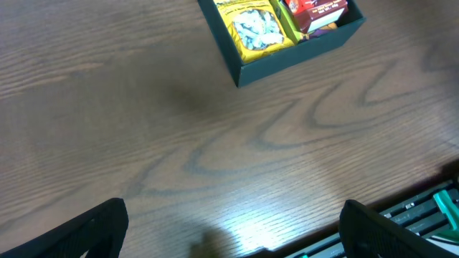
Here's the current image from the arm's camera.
Is the yellow packet at (252, 24) beyond where the jaws end up after a 26 cm advance along their pointing direction? Write 1 for yes and 0 for no.
1

In camera terms, does the TCP go up or down to point at the yellow packet at (252, 24)?
Up.

Compute the lateral displacement of the yellow packet at (252, 24) from the center of the fingertips.
Right 3.4 cm.

